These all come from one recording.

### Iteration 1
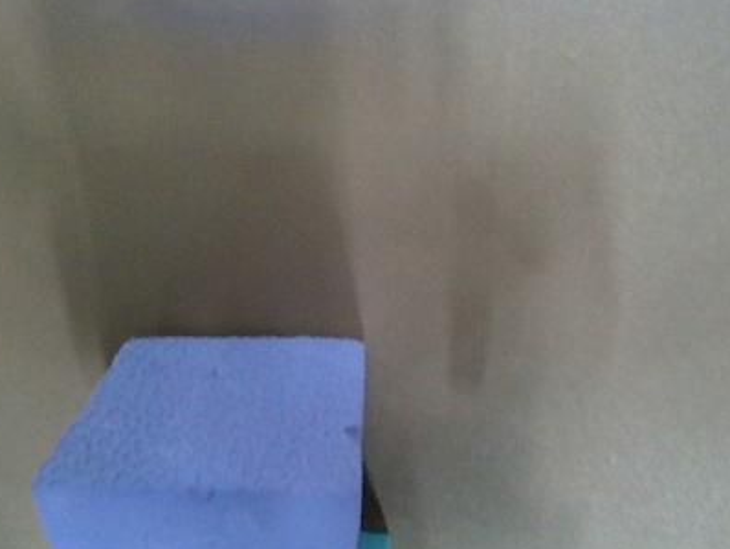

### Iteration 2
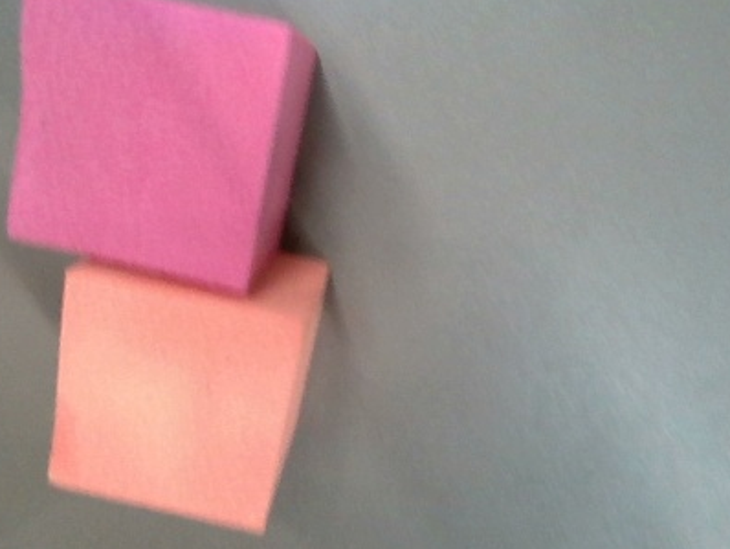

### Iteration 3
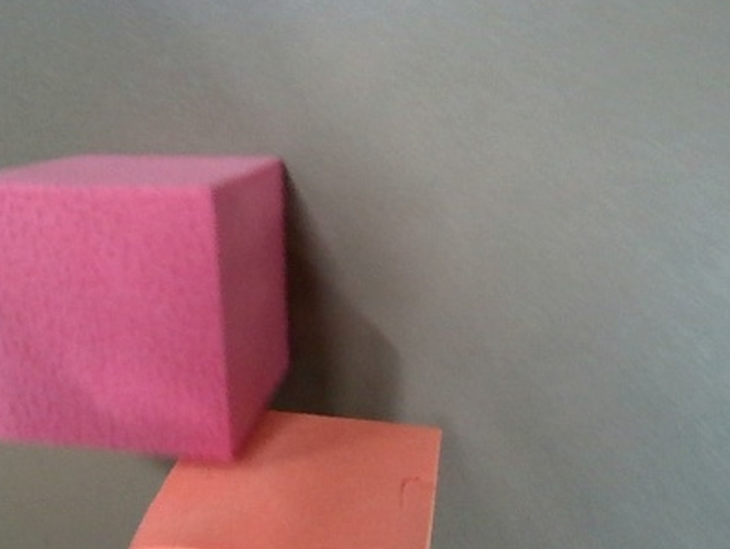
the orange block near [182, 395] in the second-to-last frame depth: 17 centimeters
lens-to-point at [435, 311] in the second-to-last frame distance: 23 centimeters
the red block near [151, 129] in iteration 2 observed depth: 16 centimeters
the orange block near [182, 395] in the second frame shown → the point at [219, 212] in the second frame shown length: 5 centimeters
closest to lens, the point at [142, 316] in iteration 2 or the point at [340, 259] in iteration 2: the point at [142, 316] in iteration 2
